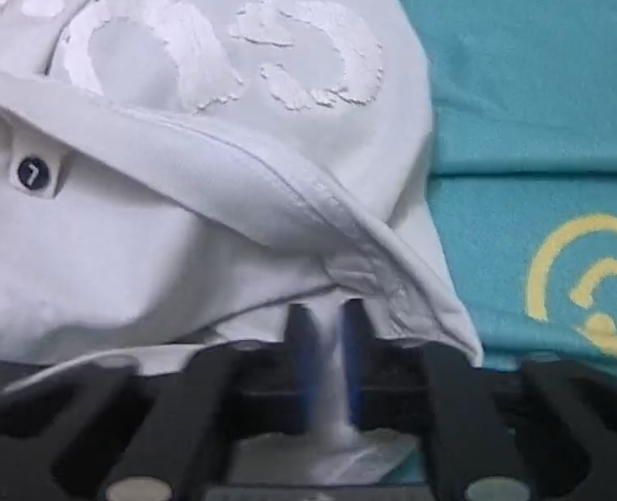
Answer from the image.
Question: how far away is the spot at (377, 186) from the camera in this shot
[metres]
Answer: Roughly 0.184 m.

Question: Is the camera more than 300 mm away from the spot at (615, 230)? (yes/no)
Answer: No.

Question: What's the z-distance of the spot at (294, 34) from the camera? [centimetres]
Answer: Roughly 20.1 cm.

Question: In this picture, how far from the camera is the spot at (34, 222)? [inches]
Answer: Roughly 5.5 in.

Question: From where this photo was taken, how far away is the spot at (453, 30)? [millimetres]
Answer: Roughly 272 mm.

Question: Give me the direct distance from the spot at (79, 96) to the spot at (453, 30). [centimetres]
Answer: Roughly 19.5 cm.

